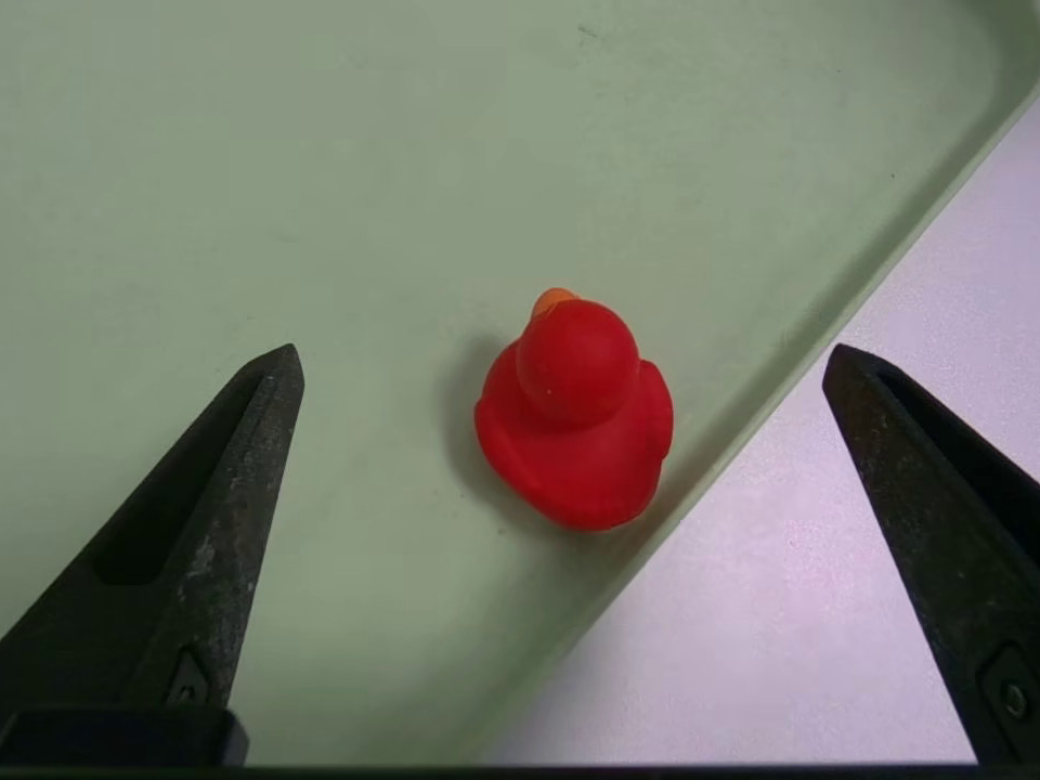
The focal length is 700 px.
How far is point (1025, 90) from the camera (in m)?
0.230
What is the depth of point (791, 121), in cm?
21.6
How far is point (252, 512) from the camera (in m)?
0.094
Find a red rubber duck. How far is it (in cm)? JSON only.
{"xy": [572, 413], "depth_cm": 15.0}
